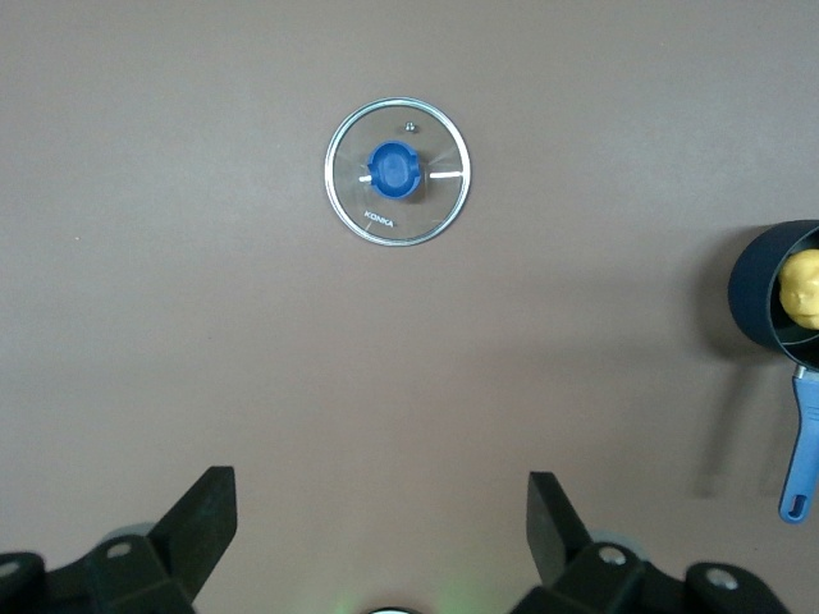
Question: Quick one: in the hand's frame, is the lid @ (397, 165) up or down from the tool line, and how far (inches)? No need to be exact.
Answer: Up 7 inches.

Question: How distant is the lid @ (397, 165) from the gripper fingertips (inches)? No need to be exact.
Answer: 17 inches.

